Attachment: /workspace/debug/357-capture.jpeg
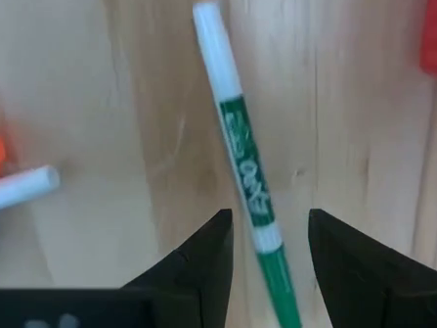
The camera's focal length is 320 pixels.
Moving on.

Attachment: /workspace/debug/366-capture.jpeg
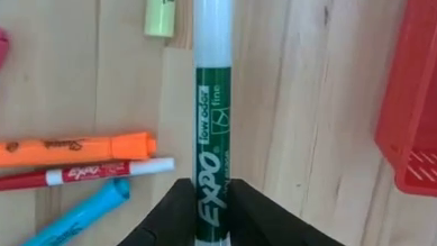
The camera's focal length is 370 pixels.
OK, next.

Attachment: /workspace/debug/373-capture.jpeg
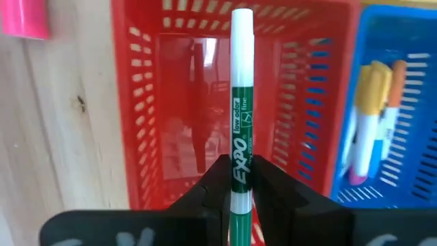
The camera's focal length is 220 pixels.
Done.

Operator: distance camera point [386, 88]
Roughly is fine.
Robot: about 15 centimetres
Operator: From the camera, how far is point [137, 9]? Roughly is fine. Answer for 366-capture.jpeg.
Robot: about 23 centimetres
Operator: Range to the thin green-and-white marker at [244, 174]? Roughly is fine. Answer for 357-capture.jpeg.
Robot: about 11 centimetres
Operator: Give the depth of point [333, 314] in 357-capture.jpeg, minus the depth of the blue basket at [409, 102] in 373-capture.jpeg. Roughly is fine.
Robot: -10 centimetres
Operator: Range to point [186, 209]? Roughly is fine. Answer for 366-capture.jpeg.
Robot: about 8 centimetres
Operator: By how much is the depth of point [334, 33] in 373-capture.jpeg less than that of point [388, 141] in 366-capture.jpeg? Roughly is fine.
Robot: 12 centimetres
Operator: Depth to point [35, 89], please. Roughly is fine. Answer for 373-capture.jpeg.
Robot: about 13 centimetres
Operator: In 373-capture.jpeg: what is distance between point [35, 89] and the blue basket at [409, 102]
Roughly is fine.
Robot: about 28 centimetres
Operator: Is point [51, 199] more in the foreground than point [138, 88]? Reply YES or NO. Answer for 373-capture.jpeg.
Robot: NO
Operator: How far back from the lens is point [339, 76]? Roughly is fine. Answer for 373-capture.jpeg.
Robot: about 12 centimetres
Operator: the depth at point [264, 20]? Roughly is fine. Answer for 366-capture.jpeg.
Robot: about 24 centimetres
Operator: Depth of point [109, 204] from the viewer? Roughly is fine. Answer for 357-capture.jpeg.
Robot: about 12 centimetres
